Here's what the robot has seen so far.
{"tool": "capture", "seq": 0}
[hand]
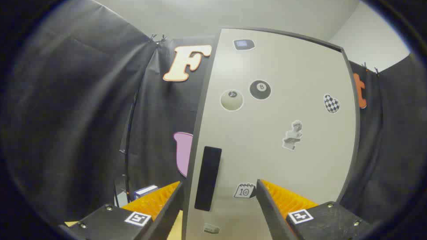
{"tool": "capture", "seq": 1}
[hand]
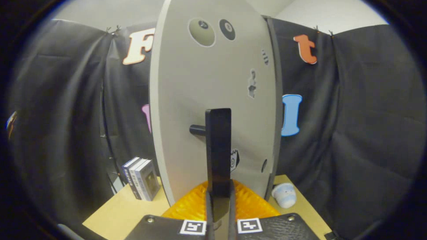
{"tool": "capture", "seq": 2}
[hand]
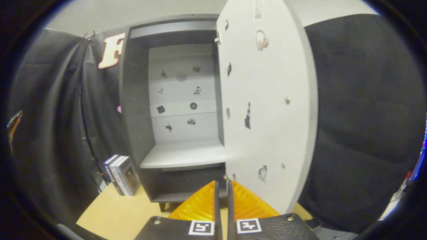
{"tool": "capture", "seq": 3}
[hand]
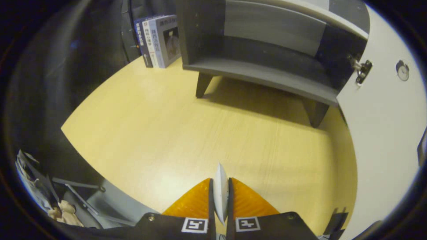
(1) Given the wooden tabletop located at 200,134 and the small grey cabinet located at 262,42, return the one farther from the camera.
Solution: the small grey cabinet
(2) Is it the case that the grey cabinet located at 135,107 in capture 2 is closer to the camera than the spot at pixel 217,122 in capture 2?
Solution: yes
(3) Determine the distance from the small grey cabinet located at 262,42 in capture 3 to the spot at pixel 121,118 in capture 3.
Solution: approximately 562 millimeters
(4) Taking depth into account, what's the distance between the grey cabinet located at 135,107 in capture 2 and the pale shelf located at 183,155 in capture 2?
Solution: approximately 302 millimeters
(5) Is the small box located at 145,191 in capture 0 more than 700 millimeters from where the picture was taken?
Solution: no
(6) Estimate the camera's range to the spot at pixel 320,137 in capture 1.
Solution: approximately 857 millimeters
